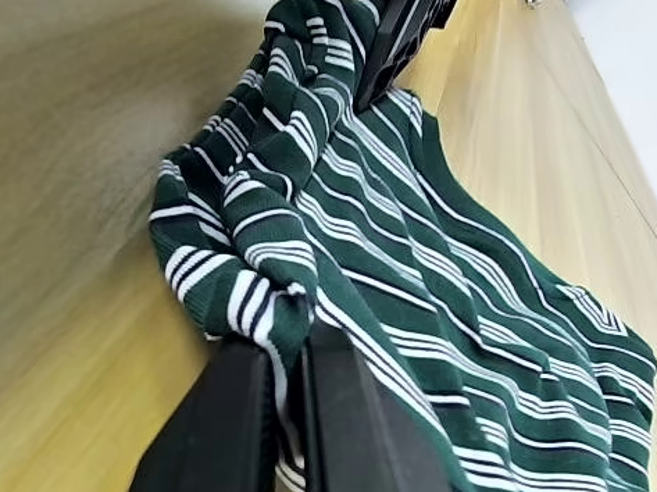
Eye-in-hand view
The distance of the surface at (x=299, y=96) from the surface at (x=279, y=216) is about 66mm.
The distance of the surface at (x=27, y=104) from the surface at (x=86, y=225) is about 41mm.
The distance of the surface at (x=324, y=350) from the surface at (x=70, y=166) is about 98mm.
From the viewpoint of this photo, the surface at (x=279, y=216) is 120mm away.
Measured from the camera, the surface at (x=324, y=350) is 77mm away.
